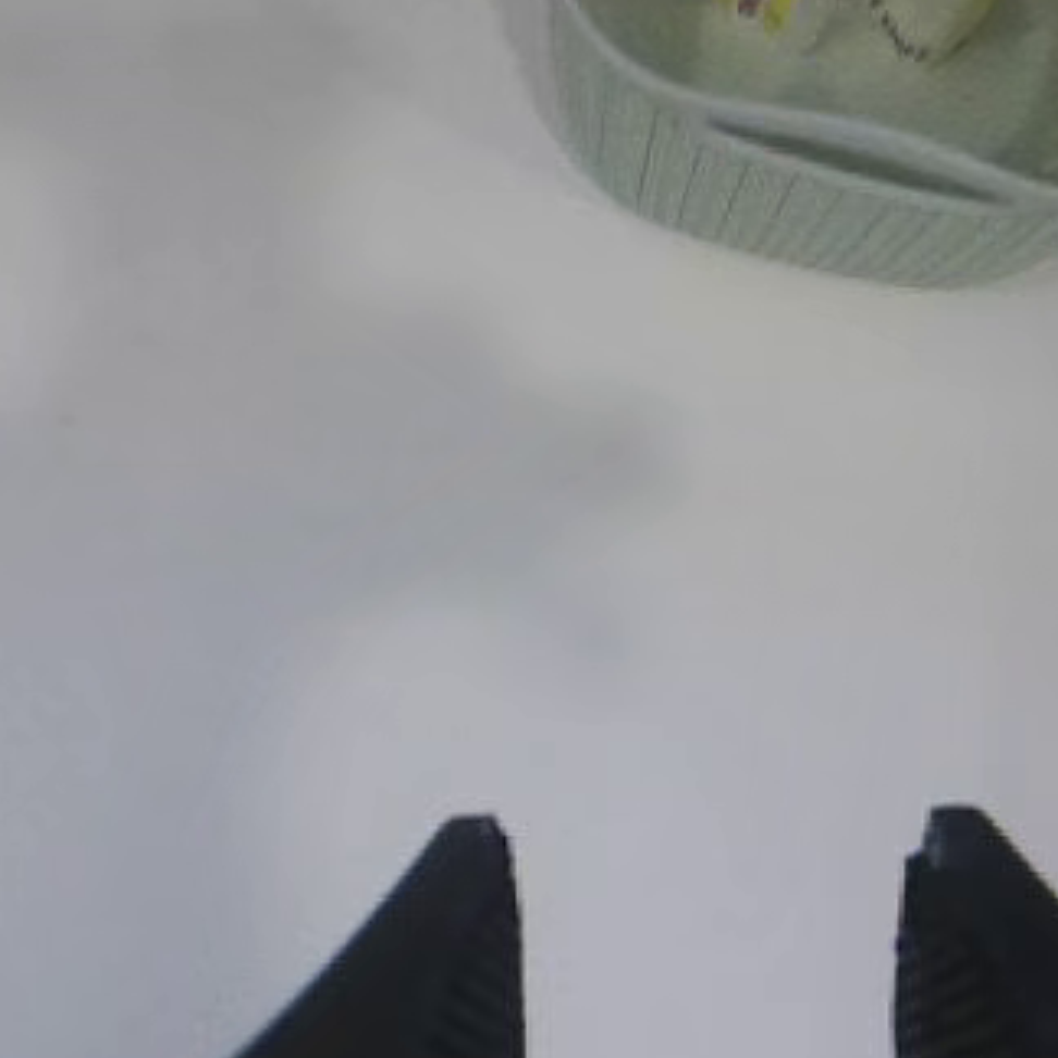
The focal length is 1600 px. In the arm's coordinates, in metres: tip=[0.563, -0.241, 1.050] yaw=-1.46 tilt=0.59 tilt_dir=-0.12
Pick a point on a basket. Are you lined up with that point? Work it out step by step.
Basket: at (847, 158)
Going straight down, the gripper lands at: (513, 796)
Offset right in the picture ≈ 0.066 m
Offset up in the picture ≈ 0.135 m
Picture right, in the arm's axes = (cos(yaw), sin(yaw)) = (cos(-1.46), sin(-1.46)) = (0.111, -0.994)
Picture up, in the arm's axes = (-sin(yaw), cos(yaw)) = (0.994, 0.111)
Move = offset right × picture right + offset up × picture up = 0.066 × (0.111, -0.994) + 0.135 × (0.994, 0.111) = (0.142, -0.051) m
Goal = tip + move = (0.563, -0.241) + (0.142, -0.051) = (0.705, -0.292) m
Distance to move = √(0.142² + (-0.051)²) = 0.151 m
Lined up (within 0.02 m)? 0.151 ≥ 0.02, so no
